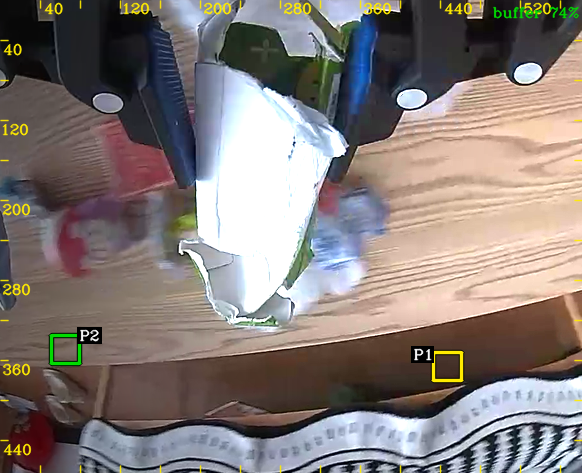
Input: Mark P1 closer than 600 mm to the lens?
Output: Nope
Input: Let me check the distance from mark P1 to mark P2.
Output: About 1365 mm
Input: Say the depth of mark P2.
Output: About 453 mm
